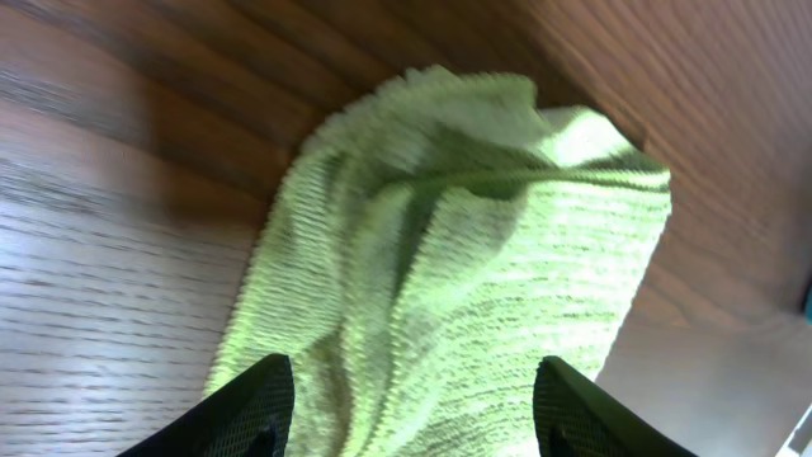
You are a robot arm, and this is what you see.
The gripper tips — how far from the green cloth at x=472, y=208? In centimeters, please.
5.1 cm
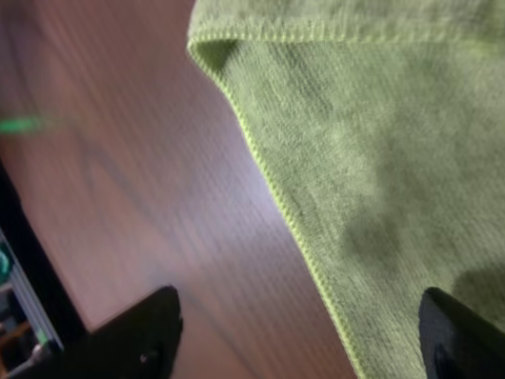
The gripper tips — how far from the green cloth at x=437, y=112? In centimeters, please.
6.7 cm
